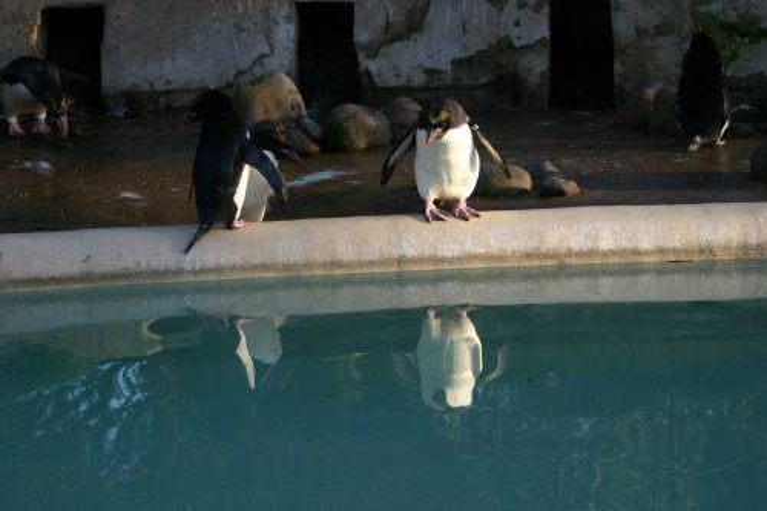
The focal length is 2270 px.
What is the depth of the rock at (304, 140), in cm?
1208.7
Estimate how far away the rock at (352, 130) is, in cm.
1239.8
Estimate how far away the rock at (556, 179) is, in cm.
1003.3
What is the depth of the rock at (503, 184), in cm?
998.2
